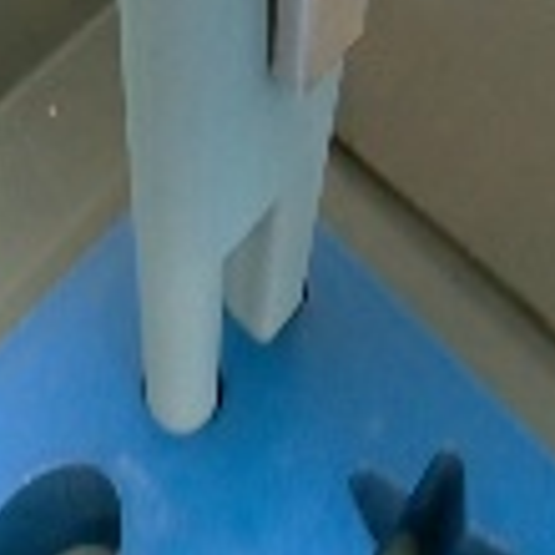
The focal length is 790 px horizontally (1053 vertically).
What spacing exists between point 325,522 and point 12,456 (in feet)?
0.28

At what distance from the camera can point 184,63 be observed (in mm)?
127

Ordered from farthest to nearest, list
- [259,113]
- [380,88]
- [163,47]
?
1. [380,88]
2. [259,113]
3. [163,47]

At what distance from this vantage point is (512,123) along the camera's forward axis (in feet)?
0.96

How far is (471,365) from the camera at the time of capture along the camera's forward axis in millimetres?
296

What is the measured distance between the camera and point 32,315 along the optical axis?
0.747ft

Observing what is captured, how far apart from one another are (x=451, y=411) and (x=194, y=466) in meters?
0.07

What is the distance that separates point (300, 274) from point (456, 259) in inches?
4.45

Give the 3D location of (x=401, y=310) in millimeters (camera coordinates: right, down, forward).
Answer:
(37, 7, 242)

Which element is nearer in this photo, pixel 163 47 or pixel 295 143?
pixel 163 47

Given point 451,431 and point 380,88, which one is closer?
point 451,431

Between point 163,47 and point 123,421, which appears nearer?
point 163,47

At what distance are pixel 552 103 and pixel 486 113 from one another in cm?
2.3

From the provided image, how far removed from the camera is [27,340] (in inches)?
8.82

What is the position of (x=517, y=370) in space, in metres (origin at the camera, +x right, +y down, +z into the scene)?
(0.086, 0.024, 0.297)

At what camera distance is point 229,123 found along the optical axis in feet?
0.47

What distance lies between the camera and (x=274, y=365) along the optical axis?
0.755 feet

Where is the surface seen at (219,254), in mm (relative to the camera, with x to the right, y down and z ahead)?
(-13, -4, 170)

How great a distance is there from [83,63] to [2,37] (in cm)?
3.8

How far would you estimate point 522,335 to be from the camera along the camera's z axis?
0.30 m

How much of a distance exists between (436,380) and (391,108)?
0.351 feet

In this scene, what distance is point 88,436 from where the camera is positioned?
0.21 m

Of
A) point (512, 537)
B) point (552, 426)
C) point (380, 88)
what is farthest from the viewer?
point (380, 88)
